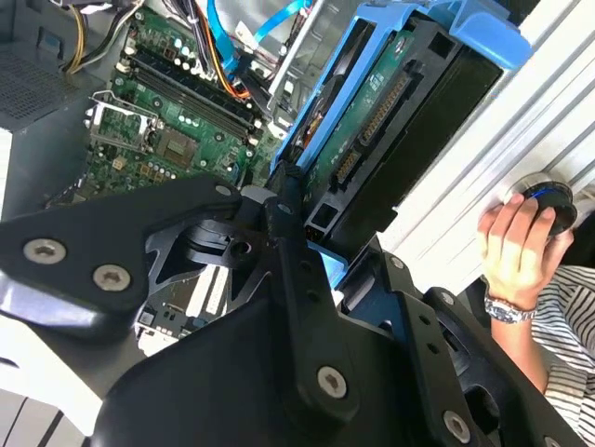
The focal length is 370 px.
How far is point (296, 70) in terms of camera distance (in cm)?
38.0

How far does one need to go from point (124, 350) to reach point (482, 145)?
45.4 cm

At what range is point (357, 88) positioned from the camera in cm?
12.9

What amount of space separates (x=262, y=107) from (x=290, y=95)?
0.068 m

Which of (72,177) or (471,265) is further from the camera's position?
(471,265)

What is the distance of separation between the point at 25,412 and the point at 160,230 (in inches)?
60.45

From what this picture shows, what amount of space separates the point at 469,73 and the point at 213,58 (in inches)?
10.76

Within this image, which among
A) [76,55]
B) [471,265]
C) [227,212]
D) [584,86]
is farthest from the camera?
[471,265]

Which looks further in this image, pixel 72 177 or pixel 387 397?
pixel 72 177

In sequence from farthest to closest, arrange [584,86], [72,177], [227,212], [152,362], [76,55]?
[72,177] → [584,86] → [76,55] → [227,212] → [152,362]

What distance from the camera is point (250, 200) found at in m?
0.121

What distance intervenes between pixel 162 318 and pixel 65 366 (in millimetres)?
358

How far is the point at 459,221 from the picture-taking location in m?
0.488

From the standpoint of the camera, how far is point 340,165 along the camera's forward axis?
0.119m

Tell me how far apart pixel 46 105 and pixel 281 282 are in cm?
34.2

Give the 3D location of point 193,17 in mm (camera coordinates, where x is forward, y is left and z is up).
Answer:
(299, 83, 167)

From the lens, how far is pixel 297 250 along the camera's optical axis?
0.094 m

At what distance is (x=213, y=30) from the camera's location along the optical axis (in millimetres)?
308

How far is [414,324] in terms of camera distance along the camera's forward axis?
89 millimetres

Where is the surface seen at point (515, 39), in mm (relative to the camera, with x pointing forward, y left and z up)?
(91, -55, 46)

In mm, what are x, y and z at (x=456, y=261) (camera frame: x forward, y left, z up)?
(525, -230, -56)

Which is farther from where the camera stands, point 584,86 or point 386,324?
point 584,86

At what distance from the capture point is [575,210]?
0.412 m
